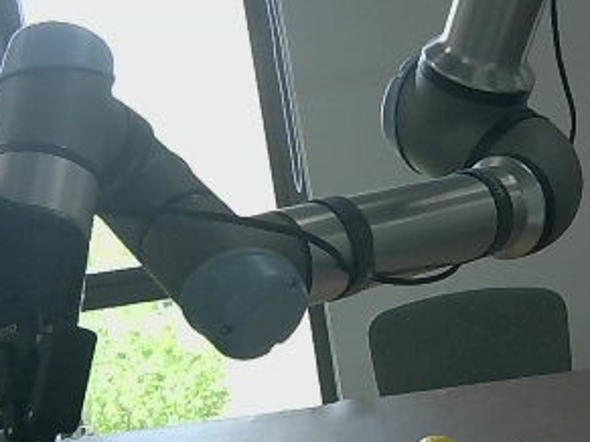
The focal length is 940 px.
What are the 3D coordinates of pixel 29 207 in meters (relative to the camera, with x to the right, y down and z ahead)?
(-0.162, -0.008, 0.580)

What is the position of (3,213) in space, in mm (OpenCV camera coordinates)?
(-176, -4, 573)

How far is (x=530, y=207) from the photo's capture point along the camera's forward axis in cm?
81.1

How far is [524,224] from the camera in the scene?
808mm

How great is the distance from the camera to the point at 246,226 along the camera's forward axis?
0.67m

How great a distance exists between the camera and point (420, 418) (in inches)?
53.69

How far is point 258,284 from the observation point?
0.65 meters

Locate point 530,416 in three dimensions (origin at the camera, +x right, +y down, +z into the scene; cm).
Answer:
(33.0, 27.5, 130.7)

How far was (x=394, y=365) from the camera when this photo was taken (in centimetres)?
202.8

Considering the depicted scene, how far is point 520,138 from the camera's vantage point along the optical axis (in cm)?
84.8

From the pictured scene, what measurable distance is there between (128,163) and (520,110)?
0.39 meters

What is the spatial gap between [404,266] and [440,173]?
17.6 centimetres

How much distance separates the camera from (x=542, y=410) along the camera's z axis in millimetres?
1332

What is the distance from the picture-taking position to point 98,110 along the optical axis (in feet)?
2.08
